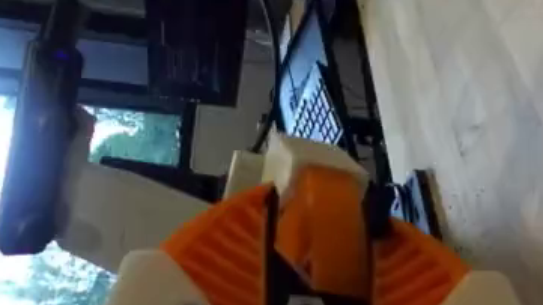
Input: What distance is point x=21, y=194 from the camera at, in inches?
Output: 12.5
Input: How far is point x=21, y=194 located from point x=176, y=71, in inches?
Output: 70.7
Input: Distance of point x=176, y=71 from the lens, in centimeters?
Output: 207.1
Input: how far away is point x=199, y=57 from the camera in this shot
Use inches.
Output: 80.3
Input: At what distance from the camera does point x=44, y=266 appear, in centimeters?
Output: 301.0
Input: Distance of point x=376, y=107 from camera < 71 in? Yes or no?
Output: yes
